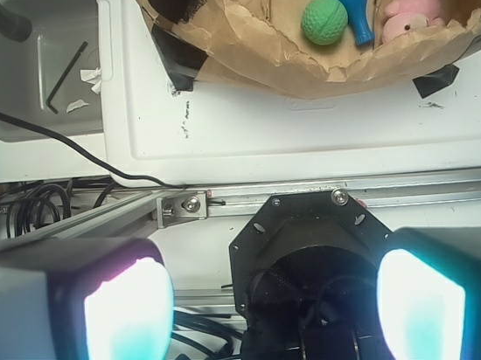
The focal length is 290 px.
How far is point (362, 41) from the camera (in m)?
0.268
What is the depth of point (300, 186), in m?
0.280
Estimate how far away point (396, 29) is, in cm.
25.0
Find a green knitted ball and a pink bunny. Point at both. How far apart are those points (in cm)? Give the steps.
Green knitted ball: at (324, 17), depth ~ 25.2 cm
Pink bunny: at (414, 10), depth ~ 25.1 cm
Gap in the image plane ~ 8.2 cm
Depth gap = 25.2 - 25.1 = 0.1 cm
Total distance = sqrt(gap in the image plane**2 + depth gap**2) = sqrt(8.2**2 + 0.1**2) = 8.2 cm
